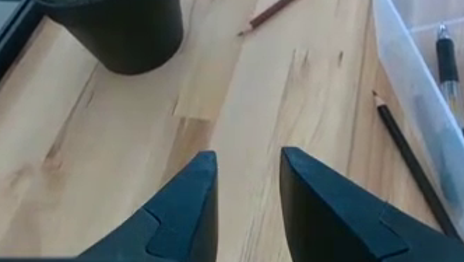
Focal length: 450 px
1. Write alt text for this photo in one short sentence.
A wooden tabletop with pencils, a dark round container and a clear plastic bin, seen from above a gripper.
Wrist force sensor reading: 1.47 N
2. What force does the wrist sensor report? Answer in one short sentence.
The wrist sensor reports a force of 1.47 N.
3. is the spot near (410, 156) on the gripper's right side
yes
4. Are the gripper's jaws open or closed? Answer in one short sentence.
The gripper's jaws are open.
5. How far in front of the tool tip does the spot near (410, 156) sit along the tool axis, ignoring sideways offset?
0.163 metres
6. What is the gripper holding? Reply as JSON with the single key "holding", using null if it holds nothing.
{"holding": null}
